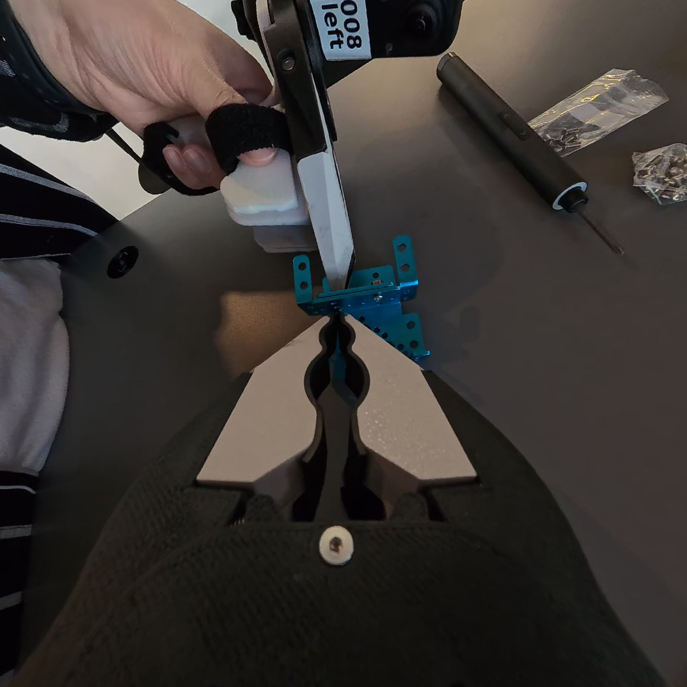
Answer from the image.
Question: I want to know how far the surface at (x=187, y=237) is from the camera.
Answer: 0.249 meters, roughly.

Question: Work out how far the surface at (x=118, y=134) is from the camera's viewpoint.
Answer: I'd say 1.641 meters.

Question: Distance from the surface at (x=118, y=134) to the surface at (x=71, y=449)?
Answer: Roughly 2.199 meters in a straight line.

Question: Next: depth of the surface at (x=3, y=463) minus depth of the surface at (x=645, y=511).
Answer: About 0.072 meters further away.

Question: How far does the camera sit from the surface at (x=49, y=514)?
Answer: Close to 0.183 meters.

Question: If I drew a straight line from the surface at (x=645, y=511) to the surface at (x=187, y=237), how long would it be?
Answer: Around 0.318 meters, point to point.

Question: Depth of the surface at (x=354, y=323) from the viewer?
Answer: I'd say 0.121 meters.

